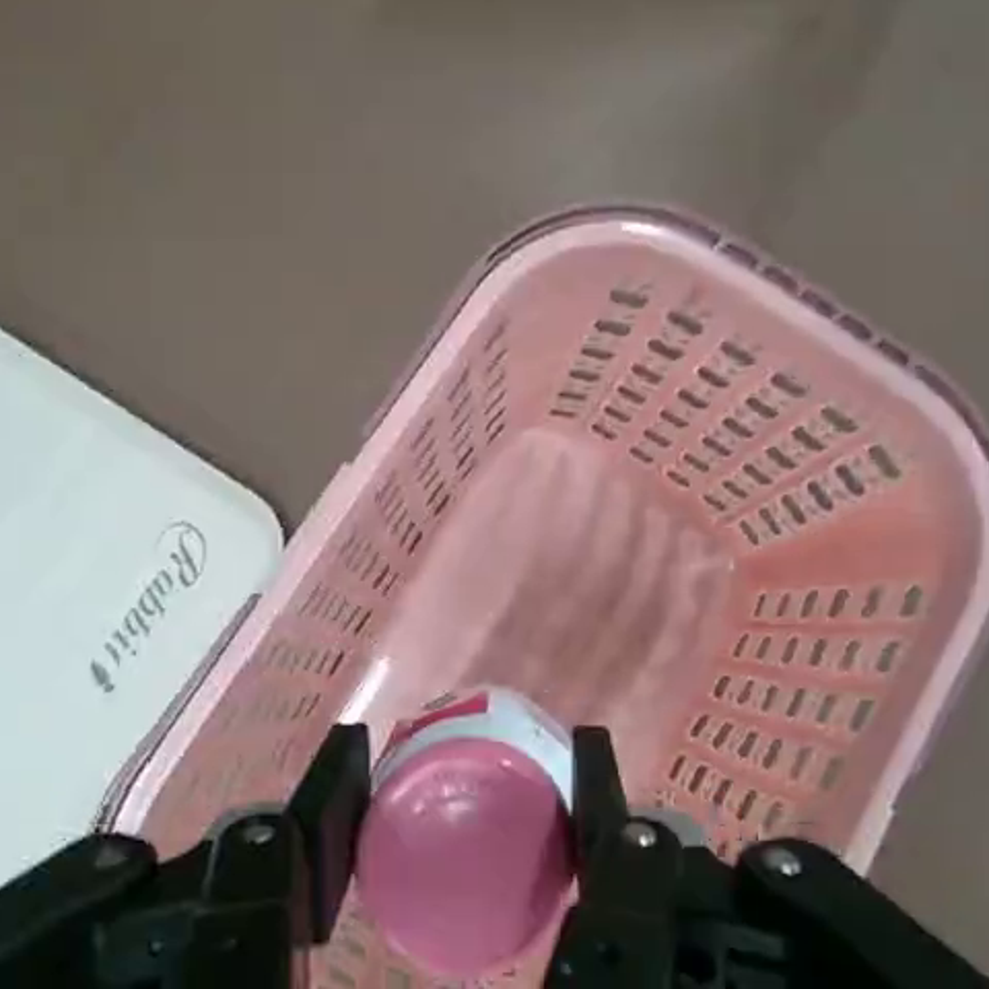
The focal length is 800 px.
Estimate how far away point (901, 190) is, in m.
0.471
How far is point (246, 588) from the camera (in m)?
0.392
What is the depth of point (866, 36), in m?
0.489
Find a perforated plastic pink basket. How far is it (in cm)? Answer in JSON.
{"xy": [660, 499], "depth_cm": 41.6}
